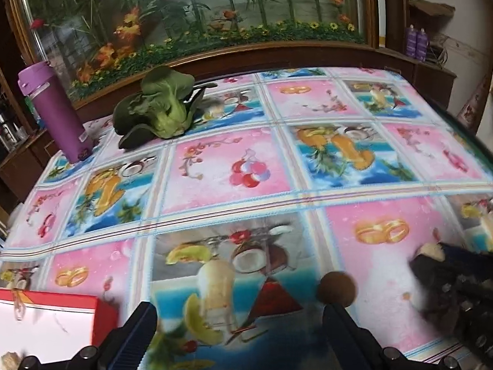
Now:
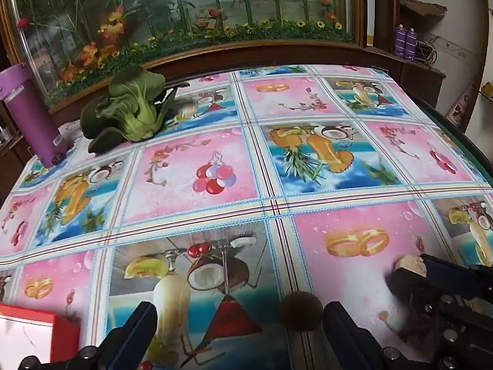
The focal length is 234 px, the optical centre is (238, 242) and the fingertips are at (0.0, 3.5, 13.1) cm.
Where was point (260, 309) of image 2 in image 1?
[300, 289]
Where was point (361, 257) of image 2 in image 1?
[386, 244]
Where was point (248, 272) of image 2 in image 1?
[287, 257]
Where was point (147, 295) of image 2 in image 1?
[190, 279]
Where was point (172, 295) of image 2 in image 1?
[216, 278]
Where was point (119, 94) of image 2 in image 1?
[151, 92]
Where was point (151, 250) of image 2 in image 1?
[193, 237]
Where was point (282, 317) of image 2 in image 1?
[321, 295]
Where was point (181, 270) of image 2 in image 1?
[224, 255]
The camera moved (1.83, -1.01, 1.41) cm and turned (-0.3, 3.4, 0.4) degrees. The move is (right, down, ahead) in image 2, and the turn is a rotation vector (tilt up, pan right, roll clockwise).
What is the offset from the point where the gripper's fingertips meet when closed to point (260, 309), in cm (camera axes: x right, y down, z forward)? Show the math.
Same point in image 1: (300, 289)
Lens distortion: small
With the camera's turn undone = (300, 289) rotated by (0.3, -3.4, -0.4) degrees = (286, 287)
Disparity in x = 286 - 260 = 26 px
Pixels from centre = 286 - 238 = 48 px
Depth = (focal length * move right - pixels from centre * move ahead) / disparity = (234 * 1.83 - 48 * 1.41) / 26 = (428.22 - 67.68) / 26 = 360.54 / 26 = 13.9 cm
Right of the camera = (x - centre x) * depth / focal length = (260 - 238) * 13.9 / 234 = 1.3 cm
Down from the camera = (y - centre y) * depth / focal length = (309 - 242) * 13.9 / 234 = 4.0 cm
From the fingertips = (right, down, depth) - fingertips = (1.3, 4.0, 13.9) - (0.0, 3.5, 13.1) = (1.3, 0.5, 0.8) cm
Between the fingers? maybe
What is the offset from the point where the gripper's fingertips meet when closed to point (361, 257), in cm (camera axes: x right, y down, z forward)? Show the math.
Same point in image 1: (386, 244)
Lens distortion: too large to triangulate
Depth by eye ~ 14.3 cm
Right of the camera ~ 8.3 cm
Down from the camera ~ 1.0 cm
From the fingertips = (right, down, depth) - fingertips = (8.3, 1.0, 14.3) - (0.0, 3.5, 13.1) = (8.3, -2.5, 1.2) cm
Between the fingers? no
